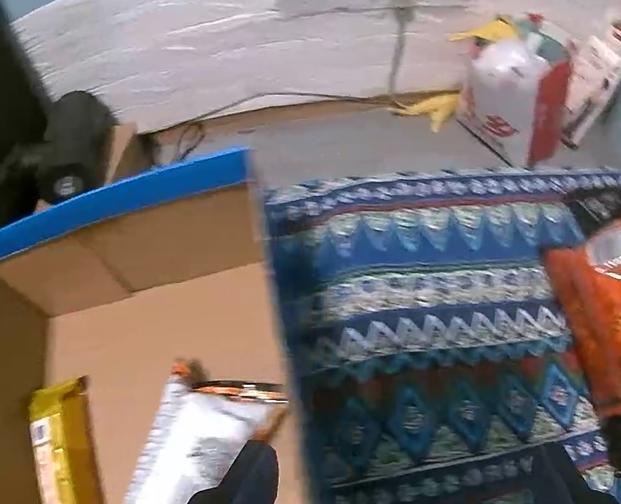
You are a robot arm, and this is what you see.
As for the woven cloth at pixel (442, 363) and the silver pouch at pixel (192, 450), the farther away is the woven cloth.
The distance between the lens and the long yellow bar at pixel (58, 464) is twenty-four centimetres.
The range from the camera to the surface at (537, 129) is seventy-one centimetres.
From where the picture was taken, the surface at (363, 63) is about eighty-five centimetres away.
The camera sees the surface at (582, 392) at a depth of twenty-five centimetres.
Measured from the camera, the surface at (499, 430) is twenty-four centimetres away.
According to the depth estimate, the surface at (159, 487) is twenty centimetres from the camera.
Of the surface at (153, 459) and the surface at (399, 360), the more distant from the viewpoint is the surface at (399, 360).
